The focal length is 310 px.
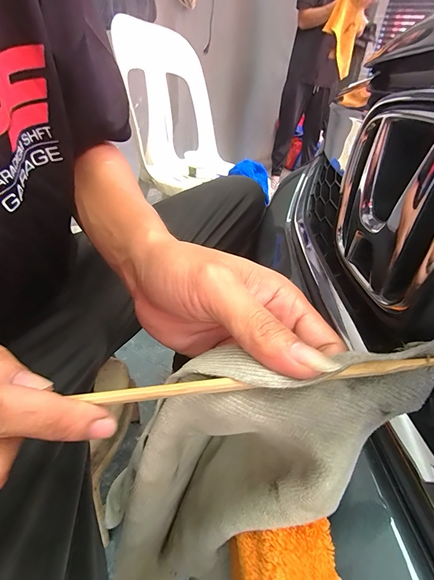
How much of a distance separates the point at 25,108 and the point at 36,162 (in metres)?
0.04

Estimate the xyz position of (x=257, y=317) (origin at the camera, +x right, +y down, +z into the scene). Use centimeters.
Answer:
(2.0, 1.4, 14.8)

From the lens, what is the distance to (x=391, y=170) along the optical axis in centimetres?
23.6

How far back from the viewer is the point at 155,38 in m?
0.99

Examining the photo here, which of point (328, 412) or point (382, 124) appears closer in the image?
point (328, 412)

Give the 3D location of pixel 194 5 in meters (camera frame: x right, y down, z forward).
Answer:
(-0.101, -1.332, 1.518)

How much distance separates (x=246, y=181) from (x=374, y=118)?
0.34 metres

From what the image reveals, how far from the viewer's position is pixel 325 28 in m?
1.66

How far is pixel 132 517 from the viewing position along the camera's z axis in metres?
0.23

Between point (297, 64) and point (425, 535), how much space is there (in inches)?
90.45

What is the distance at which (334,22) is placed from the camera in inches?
63.02

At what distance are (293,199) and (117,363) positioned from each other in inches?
17.13

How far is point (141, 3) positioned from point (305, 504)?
1.51 m

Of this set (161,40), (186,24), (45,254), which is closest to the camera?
(45,254)

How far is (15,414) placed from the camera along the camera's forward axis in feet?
0.41

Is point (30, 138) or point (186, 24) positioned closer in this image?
point (30, 138)

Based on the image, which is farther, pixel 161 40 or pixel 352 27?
pixel 352 27

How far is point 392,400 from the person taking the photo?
5.36 inches

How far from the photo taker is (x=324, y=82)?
181.6 centimetres

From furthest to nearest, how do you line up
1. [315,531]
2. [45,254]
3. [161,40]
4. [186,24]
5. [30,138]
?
1. [186,24]
2. [161,40]
3. [45,254]
4. [30,138]
5. [315,531]

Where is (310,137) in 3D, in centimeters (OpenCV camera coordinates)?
(61.6, -98.8, 204.7)

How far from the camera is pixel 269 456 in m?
0.19

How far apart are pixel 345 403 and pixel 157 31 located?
4.007 feet
